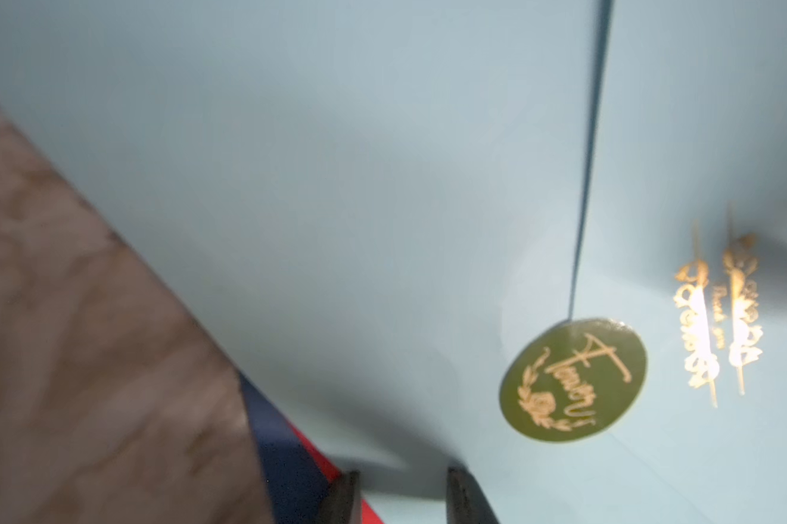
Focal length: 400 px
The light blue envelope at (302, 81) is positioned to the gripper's left.
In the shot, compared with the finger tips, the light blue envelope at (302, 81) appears higher.
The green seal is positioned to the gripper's right.
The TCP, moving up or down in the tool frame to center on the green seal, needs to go 2.6 cm up.
